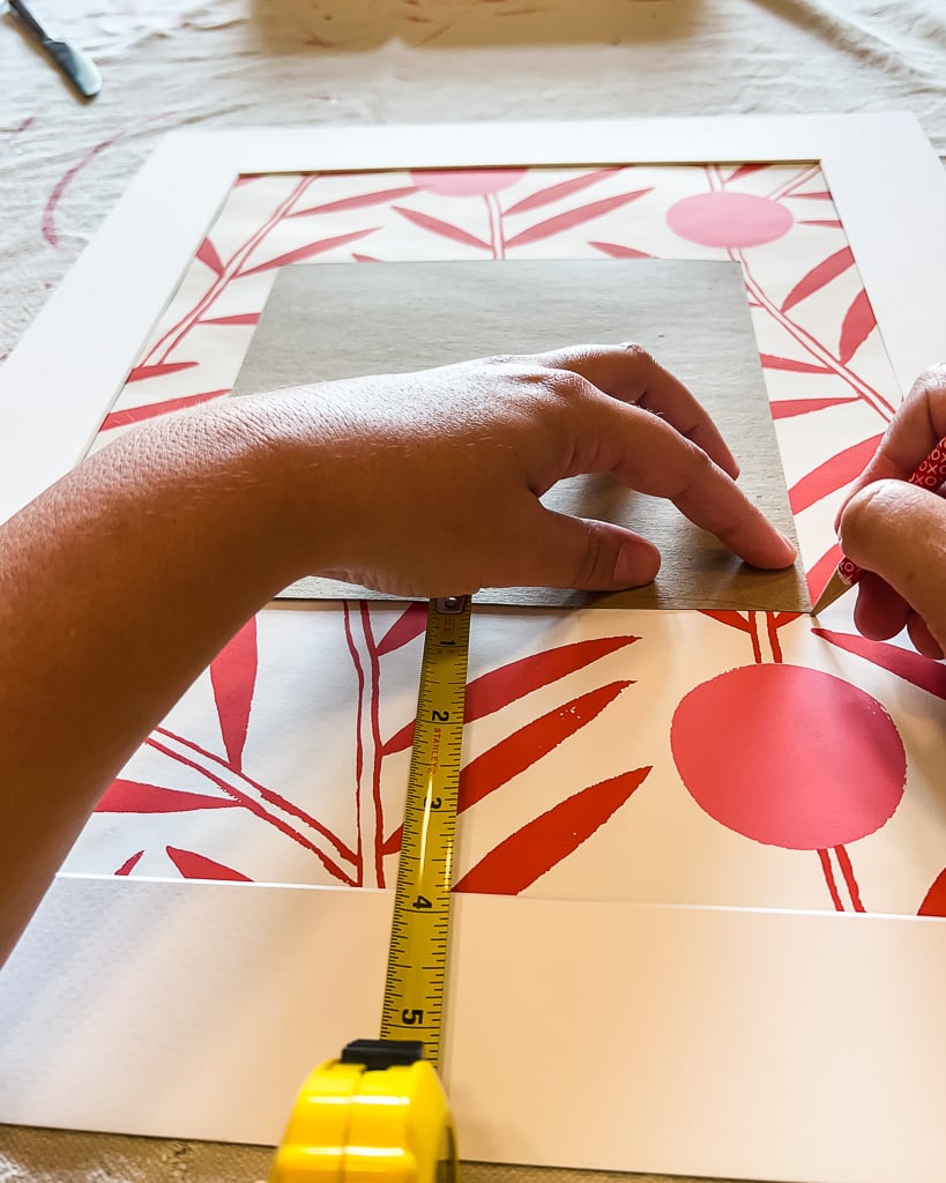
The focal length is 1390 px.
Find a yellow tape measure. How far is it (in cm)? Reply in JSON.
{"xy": [427, 839], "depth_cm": 33.6}
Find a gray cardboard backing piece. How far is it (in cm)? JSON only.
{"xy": [545, 321], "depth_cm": 47.8}
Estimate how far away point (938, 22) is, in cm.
62.4
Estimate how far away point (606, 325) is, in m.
0.474
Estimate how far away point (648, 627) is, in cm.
37.9
